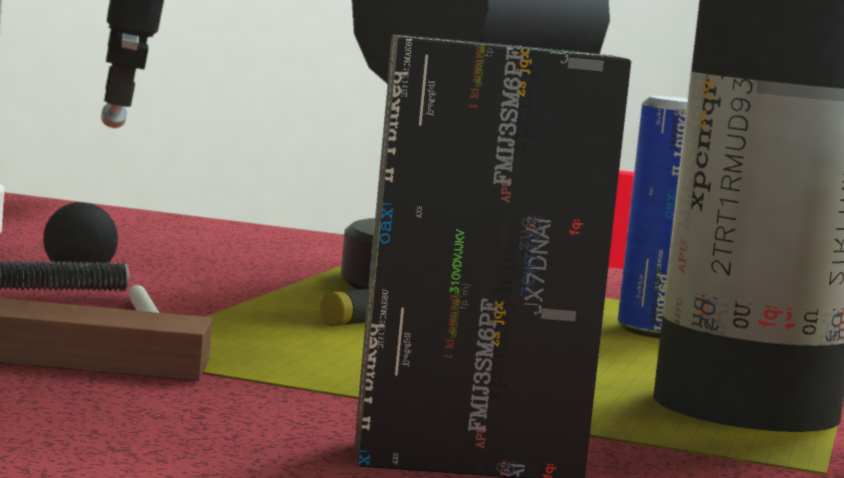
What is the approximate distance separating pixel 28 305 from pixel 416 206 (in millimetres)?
235

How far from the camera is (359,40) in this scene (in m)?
1.04

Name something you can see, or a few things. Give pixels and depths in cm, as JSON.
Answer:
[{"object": "ball", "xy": [81, 234], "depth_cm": 98.2}]

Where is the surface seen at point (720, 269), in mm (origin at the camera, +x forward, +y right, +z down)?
(776, 134, 14)

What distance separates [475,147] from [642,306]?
356 mm

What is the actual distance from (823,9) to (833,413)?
0.607 feet

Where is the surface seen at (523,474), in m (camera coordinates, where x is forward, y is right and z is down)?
(0.662, 0.039, 0.090)

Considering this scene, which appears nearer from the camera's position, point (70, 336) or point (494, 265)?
point (494, 265)

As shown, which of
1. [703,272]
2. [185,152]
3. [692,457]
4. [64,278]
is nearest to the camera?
[692,457]

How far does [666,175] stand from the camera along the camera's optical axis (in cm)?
96.2

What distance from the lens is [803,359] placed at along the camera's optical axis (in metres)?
0.78

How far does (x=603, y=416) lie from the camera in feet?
2.54

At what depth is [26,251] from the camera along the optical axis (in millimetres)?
1071

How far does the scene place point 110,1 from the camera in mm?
1235

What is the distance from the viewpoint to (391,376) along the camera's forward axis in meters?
0.65

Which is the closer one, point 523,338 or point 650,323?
point 523,338

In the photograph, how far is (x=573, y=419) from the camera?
661 millimetres

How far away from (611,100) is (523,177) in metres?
0.04
